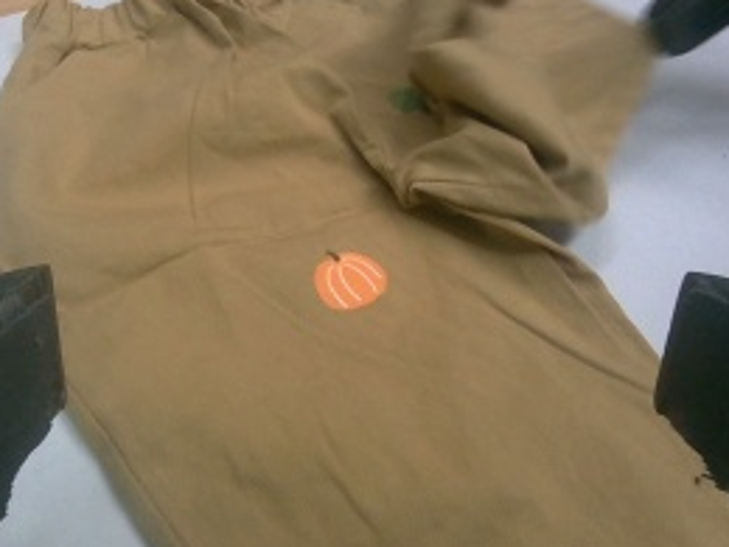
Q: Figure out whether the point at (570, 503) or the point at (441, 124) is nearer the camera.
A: point at (570, 503)
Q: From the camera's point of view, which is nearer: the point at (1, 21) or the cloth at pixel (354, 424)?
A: cloth at pixel (354, 424)
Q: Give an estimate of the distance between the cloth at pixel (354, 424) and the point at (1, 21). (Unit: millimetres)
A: 339
